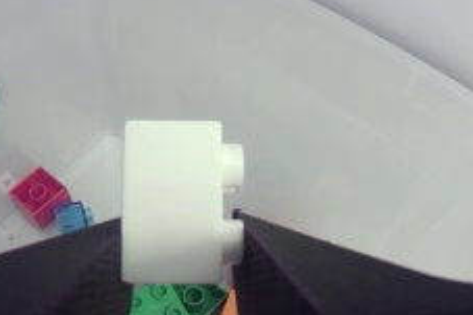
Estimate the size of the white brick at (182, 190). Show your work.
Real size ≈ 3.3 cm
Opposite edges: (182, 122), (182, 284)
Size in pixels = 284 - 122 = 162 px
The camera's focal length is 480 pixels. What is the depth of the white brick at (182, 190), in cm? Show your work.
Depth = focal length * real size / size in pixels = 480 * 3.3 / 162 = 9.8 cm
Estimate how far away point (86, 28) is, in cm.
30.8
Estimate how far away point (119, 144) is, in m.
0.380
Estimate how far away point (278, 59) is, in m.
0.239
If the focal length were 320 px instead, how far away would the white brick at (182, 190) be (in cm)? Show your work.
Depth = focal length * real size / size in pixels = 320 * 3.3 / 162 = 6.5 cm
